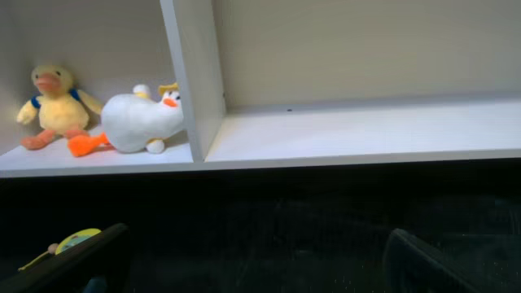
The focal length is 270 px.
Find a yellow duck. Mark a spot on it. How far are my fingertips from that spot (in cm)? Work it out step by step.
Where the fingertips would meet: at (259, 230), depth ≈ 9.9 cm
Yellow duck: at (63, 115), depth ≈ 40.6 cm
Forward = object depth − fingertip depth = 40.6 − 9.9 = 30.7 cm
Right of the fingertips ≈ -30.0 cm
Down from the fingertips ≈ -8.2 cm
Total distance = √(forward² + right² + down²) = √(30.7² + (-30.0)² + (-8.2)²) = 43.7 cm
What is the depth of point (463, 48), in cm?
41.7
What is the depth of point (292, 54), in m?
0.43
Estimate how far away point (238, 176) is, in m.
0.45
